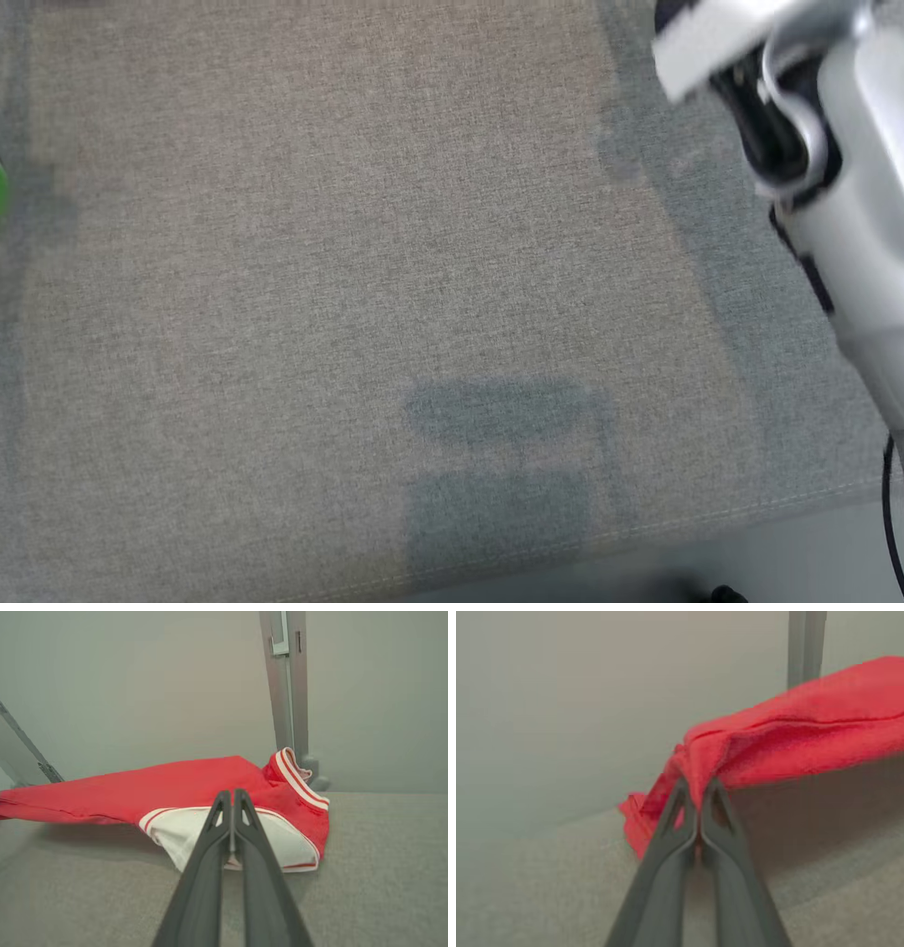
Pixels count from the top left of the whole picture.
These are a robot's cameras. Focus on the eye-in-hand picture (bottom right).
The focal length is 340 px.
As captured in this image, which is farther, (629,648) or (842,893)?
(629,648)

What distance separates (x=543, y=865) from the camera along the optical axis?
0.571 feet

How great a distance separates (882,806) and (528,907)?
0.180m

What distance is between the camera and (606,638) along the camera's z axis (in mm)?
353

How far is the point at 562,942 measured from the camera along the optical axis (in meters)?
0.142

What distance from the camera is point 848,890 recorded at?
138 mm

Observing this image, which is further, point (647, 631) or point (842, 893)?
point (647, 631)

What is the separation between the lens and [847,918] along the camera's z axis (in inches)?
5.15

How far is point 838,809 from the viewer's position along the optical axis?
17.0 cm

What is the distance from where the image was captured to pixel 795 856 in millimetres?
154

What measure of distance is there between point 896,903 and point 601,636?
0.344m

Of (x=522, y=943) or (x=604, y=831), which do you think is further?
(x=604, y=831)

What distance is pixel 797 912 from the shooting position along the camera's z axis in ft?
0.445

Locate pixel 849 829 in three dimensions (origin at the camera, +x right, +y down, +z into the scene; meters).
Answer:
(0.082, 0.025, 0.159)

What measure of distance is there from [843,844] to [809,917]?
0.134ft

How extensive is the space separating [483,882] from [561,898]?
0.047m

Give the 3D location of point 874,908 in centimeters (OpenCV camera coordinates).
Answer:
(7.8, 5.2, 13.1)
